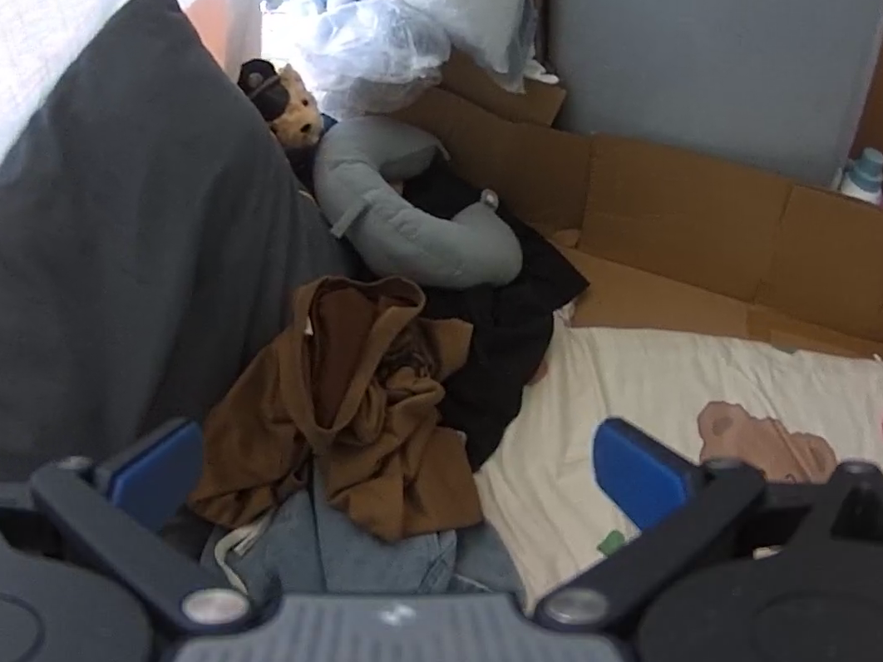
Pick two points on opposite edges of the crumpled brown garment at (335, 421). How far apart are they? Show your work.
Actual span ≈ 23.4 cm
Endpoints: (335, 278), (335, 506)
Span in pixels = 506 − 278 = 228 px
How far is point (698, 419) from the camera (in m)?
0.708
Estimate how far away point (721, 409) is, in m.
0.713
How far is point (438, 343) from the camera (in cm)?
70.4
